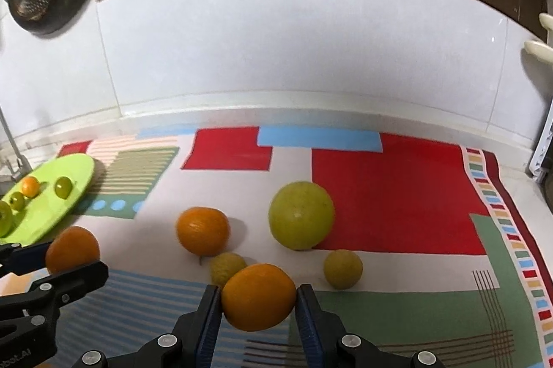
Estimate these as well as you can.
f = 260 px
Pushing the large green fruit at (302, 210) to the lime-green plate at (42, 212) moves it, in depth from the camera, farther
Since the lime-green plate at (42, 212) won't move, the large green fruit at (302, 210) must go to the left in the image to meet it.
